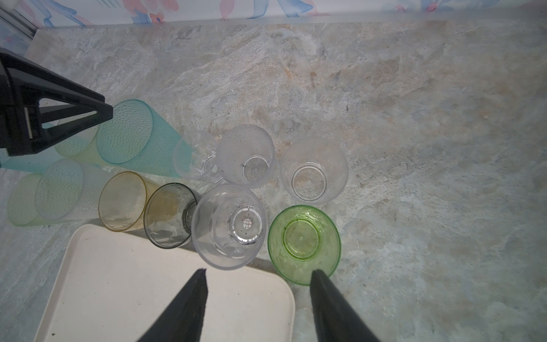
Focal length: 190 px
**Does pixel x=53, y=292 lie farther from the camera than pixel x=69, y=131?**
Yes

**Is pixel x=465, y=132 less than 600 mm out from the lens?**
Yes

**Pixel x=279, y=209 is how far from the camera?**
About 289 mm

